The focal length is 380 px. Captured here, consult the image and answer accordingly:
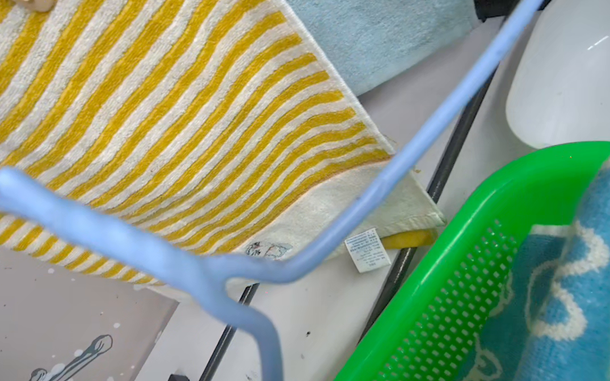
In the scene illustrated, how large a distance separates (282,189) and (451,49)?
29.4 cm

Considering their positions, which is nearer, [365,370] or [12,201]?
[12,201]

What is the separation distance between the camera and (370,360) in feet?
0.91

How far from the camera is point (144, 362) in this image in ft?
2.16

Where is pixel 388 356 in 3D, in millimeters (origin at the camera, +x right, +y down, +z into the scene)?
(59, 112, 279)

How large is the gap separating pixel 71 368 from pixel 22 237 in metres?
0.36

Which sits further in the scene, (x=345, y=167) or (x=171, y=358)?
(x=171, y=358)

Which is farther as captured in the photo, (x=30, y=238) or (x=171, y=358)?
(x=171, y=358)

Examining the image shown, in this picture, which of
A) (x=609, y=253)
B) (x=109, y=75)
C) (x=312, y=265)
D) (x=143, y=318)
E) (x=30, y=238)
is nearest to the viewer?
(x=312, y=265)

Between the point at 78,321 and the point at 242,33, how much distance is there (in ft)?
1.80

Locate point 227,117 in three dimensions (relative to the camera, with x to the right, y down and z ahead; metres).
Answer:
(-0.054, -0.047, 0.261)

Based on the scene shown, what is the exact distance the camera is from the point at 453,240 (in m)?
0.28

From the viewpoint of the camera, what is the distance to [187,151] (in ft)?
0.88

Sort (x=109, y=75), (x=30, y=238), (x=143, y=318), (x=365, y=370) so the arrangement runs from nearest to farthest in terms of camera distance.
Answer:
1. (x=109, y=75)
2. (x=365, y=370)
3. (x=30, y=238)
4. (x=143, y=318)

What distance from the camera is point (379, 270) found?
1.359ft

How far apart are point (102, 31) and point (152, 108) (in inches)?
2.00

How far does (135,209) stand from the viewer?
299 millimetres

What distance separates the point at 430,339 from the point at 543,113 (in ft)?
0.71

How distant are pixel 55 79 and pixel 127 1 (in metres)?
0.06

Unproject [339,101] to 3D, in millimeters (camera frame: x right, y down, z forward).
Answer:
(21, -55, 260)

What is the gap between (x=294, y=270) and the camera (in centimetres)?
7.1

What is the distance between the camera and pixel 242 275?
64 mm

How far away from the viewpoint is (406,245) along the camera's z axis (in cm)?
38.3
